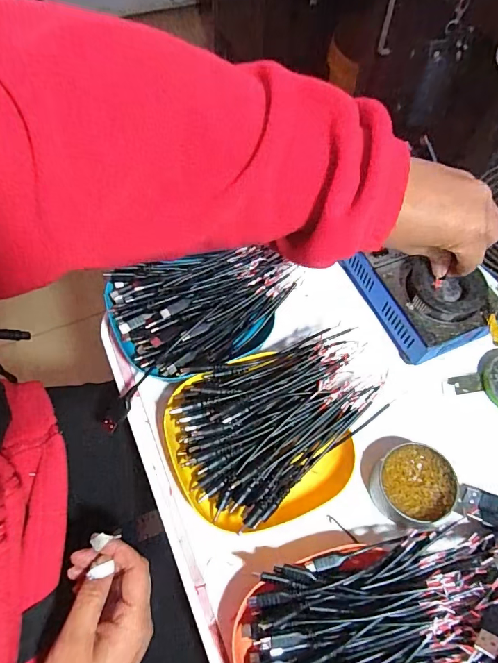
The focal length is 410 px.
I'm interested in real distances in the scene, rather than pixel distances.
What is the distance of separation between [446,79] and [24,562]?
2.662 ft

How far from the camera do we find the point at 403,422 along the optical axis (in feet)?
1.198

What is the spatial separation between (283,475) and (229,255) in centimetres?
21.0

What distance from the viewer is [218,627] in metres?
0.271

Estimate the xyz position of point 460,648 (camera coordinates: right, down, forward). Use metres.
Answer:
(0.139, 0.208, 0.236)

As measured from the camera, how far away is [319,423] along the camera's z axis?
0.327 metres

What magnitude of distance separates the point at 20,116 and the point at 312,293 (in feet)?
0.922

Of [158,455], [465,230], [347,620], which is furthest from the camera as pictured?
[158,455]

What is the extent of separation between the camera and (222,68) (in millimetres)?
284

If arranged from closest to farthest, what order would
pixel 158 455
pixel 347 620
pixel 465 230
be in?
pixel 347 620, pixel 465 230, pixel 158 455

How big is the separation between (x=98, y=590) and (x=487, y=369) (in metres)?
0.393

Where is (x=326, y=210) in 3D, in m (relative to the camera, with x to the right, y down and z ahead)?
(0.053, -0.077, 0.291)

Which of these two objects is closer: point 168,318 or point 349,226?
point 349,226

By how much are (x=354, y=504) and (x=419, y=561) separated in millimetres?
67

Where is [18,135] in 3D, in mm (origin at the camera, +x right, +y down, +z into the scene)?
(-121, -100, 243)

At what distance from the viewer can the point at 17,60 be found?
0.240 metres

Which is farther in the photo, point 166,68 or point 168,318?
point 168,318

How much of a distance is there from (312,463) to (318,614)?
108 mm

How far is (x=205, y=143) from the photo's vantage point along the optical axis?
0.903ft

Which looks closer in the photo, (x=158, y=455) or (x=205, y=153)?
(x=205, y=153)

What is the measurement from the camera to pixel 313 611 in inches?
9.75

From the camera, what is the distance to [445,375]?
391mm

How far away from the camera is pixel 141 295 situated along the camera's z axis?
375 millimetres
